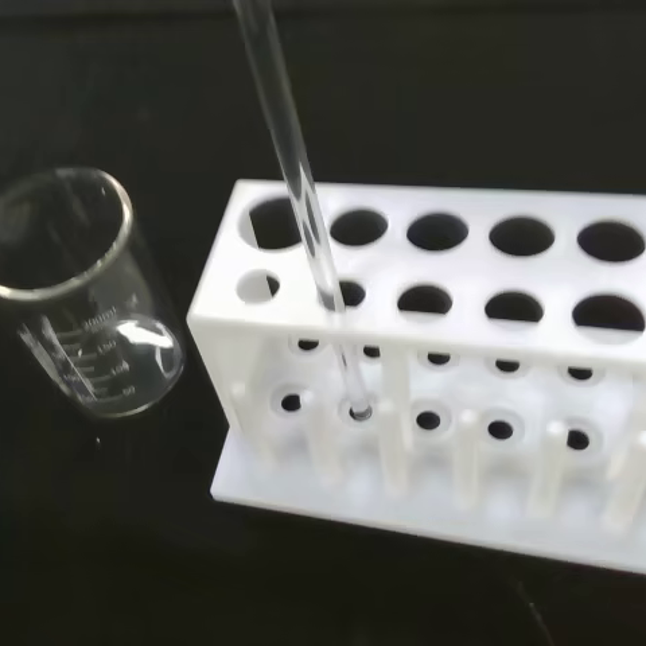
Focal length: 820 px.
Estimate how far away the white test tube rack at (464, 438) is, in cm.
30.8
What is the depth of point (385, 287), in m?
0.283
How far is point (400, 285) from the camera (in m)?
0.282
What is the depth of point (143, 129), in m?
0.491
